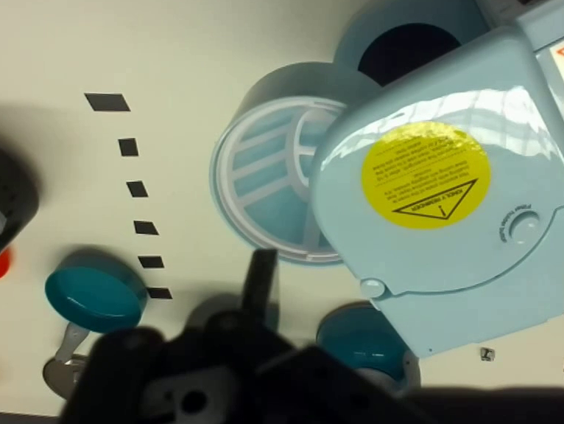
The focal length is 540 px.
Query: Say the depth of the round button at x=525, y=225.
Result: 28.1 cm
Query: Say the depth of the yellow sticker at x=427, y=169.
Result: 27.2 cm
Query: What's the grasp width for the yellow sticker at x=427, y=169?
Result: 6.4 cm
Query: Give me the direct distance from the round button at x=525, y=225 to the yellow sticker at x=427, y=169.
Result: 6.1 cm
